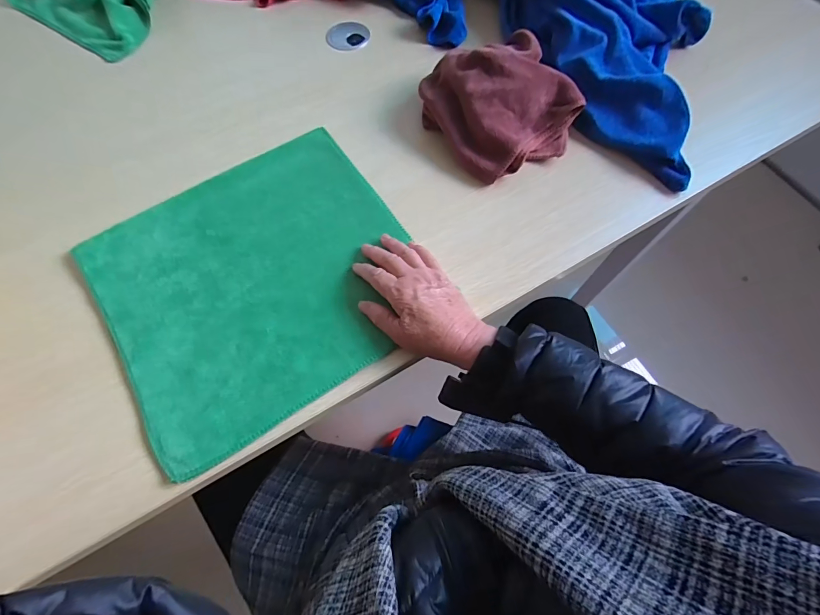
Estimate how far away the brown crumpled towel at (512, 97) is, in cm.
49.3
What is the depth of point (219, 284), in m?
0.431
